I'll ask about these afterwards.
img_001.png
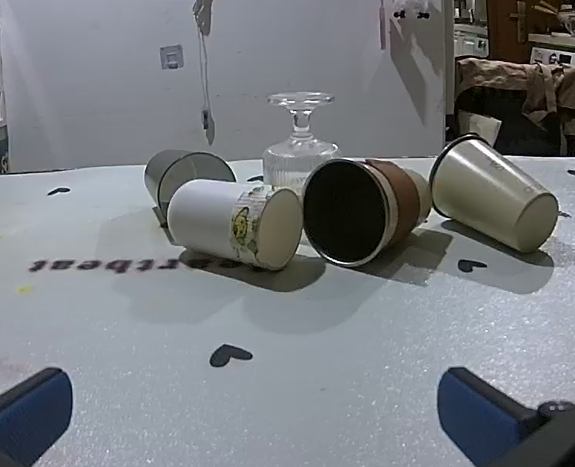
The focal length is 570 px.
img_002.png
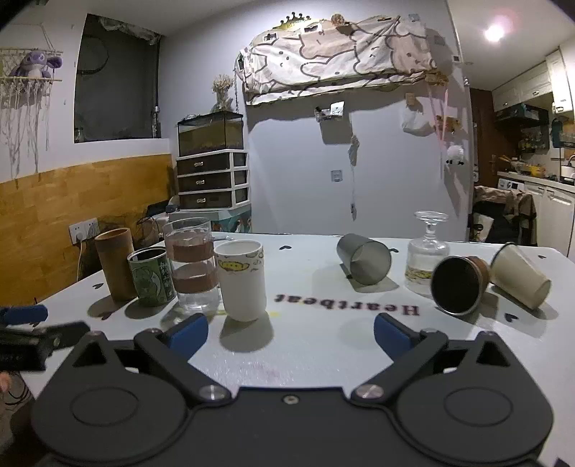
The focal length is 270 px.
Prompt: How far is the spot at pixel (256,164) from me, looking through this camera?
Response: Approx. 131.2 cm.

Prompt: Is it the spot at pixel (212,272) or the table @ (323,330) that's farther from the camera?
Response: The spot at pixel (212,272).

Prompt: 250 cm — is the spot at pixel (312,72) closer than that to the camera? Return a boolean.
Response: True

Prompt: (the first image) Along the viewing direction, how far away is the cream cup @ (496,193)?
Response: Approx. 43.7 cm.

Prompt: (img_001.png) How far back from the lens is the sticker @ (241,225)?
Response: Approx. 40.5 cm.

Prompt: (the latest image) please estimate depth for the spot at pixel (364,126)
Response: Approx. 108.7 cm.

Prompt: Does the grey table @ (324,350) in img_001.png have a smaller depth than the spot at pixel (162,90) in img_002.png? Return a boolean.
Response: True

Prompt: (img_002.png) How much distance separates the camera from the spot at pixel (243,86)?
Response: Approx. 117.0 cm.

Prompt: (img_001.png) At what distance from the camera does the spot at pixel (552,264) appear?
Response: Approx. 41.6 cm.

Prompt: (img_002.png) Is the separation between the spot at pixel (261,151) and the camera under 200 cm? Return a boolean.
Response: True

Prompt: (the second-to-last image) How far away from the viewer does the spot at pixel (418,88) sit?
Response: Approx. 128.0 cm.

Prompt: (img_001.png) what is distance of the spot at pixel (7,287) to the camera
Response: Approx. 41.1 cm.

